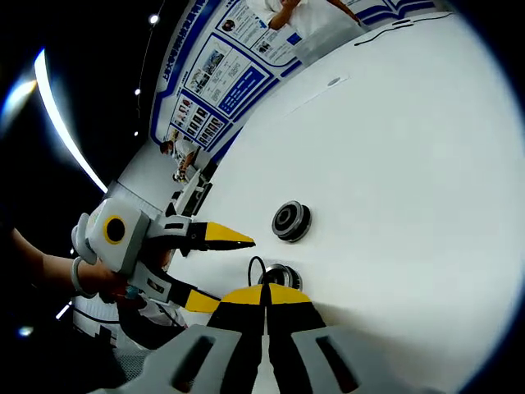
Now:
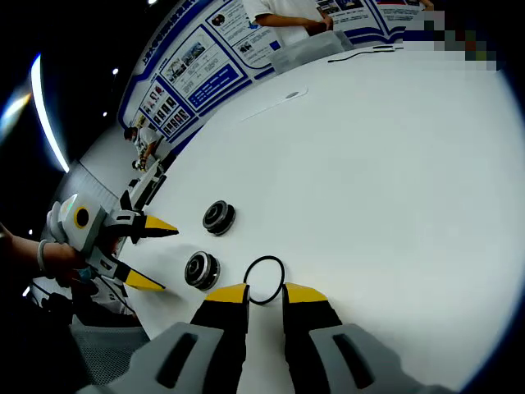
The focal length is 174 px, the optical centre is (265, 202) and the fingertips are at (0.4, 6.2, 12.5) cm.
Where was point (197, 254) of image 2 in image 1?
[272, 267]
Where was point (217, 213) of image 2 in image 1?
[292, 217]
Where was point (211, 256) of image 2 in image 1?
[289, 268]
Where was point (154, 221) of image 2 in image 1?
[219, 230]
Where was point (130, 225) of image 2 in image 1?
[184, 236]
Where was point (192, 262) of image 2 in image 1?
[266, 279]
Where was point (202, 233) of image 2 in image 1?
[273, 241]
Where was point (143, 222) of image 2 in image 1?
[201, 231]
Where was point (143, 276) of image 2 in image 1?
[212, 298]
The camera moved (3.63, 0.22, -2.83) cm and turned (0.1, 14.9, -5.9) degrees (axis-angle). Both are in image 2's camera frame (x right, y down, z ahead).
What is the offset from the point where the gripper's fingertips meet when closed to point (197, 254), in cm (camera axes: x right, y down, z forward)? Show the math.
Match in image 1: (272, 267)
Lens distortion: too large to triangulate
Depth: about 17.8 cm
Right of the camera: about -7.6 cm
Down from the camera: about 5.7 cm
From the fingertips = (right, down, depth) - fingertips = (-7.6, 5.7, 17.8) - (0.4, 6.2, 12.5) = (-8.0, -0.5, 5.3) cm
Between the fingers? no
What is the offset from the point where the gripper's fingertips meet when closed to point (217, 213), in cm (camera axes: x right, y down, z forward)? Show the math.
Match in image 1: (292, 217)
Lens distortion: small
Without the rotation = (292, 217) rotated by (-0.1, -14.9, 5.9) degrees = (245, 218)
Shift in x = 245 - 217 = 28 px
Pixels from centre = 245 - 265 = -20 px
Depth = (focal length * move right - pixels from centre * move ahead) / shift = (174 * 3.63 - (-20) * (-2.83)) / 28 = (631.62 - 56.6) / 28 = 575.02 / 28 = 20.5 cm
Right of the camera = (x - centre x) * depth / focal length = (217 - 265) * 20.5 / 174 = -5.7 cm
Down from the camera = (y - centre y) * depth / focal length = (213 - 202) * 20.5 / 174 = 1.3 cm
From the fingertips = (right, down, depth) - fingertips = (-5.7, 1.3, 20.5) - (0.4, 6.2, 12.5) = (-6.1, -4.9, 8.0) cm
Between the fingers? no
